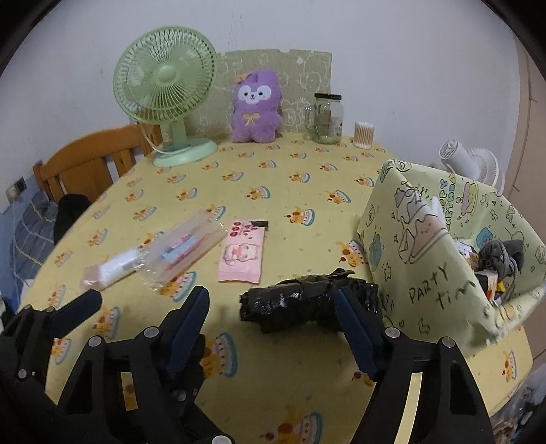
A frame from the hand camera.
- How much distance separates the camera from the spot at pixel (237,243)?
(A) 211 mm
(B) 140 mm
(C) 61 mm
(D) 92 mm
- (A) 211 mm
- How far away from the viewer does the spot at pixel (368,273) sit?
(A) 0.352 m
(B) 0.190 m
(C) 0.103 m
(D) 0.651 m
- (B) 0.190 m
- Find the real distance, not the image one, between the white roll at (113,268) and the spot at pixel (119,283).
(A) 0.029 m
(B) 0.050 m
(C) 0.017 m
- (C) 0.017 m
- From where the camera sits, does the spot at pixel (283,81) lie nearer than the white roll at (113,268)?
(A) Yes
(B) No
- (B) No
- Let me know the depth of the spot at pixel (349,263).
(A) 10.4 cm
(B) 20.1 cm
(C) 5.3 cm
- (B) 20.1 cm
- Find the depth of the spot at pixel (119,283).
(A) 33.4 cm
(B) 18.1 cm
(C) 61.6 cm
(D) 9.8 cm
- (B) 18.1 cm
